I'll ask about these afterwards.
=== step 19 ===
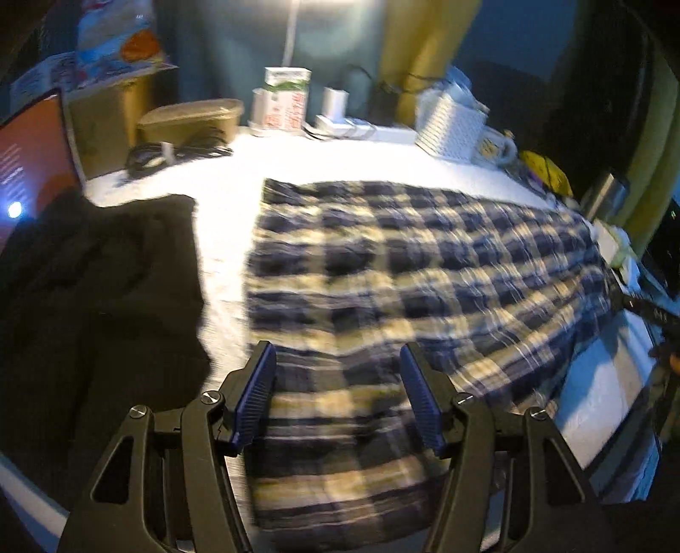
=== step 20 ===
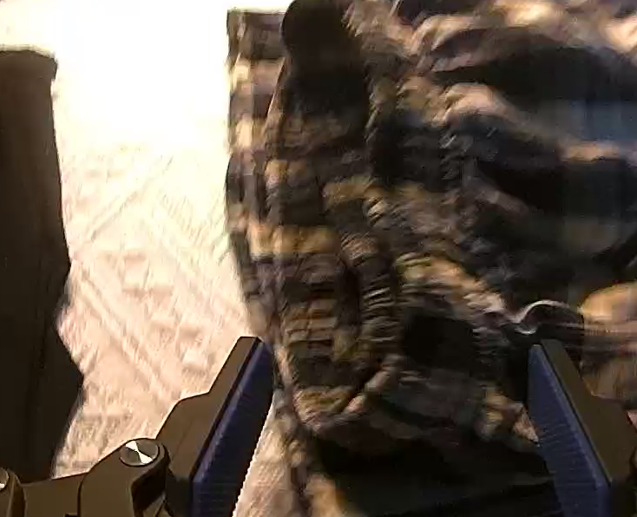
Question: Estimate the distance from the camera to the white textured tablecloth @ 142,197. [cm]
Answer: 18.6

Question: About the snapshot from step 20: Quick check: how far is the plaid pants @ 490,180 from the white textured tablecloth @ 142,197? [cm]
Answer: 12.3

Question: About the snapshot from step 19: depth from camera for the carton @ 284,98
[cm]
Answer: 32.2

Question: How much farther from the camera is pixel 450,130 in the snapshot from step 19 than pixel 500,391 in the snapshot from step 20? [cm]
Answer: 26.4

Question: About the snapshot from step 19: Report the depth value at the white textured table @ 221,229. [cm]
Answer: 20.7

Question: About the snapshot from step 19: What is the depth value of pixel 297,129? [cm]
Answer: 36.9

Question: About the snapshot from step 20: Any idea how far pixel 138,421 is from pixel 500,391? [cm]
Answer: 9.7

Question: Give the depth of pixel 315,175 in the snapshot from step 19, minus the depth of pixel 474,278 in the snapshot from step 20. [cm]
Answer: 18.0

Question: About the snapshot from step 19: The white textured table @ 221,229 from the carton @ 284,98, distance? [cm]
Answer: 26.5

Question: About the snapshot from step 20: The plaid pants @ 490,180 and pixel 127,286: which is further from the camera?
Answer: pixel 127,286

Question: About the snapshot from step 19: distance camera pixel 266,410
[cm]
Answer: 10.9

